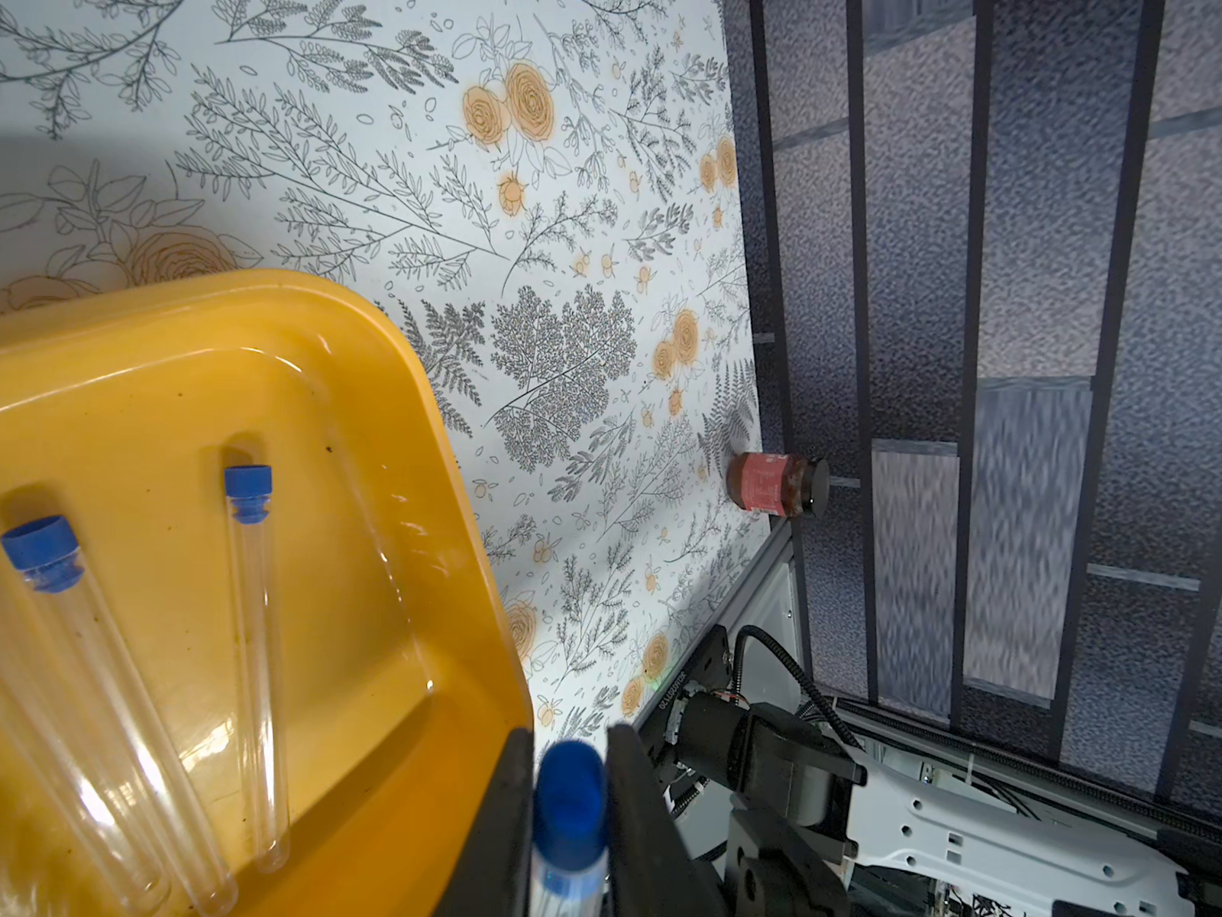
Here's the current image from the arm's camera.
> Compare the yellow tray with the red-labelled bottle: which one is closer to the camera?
yellow tray
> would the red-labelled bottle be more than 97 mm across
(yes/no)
no
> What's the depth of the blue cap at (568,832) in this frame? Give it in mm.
79
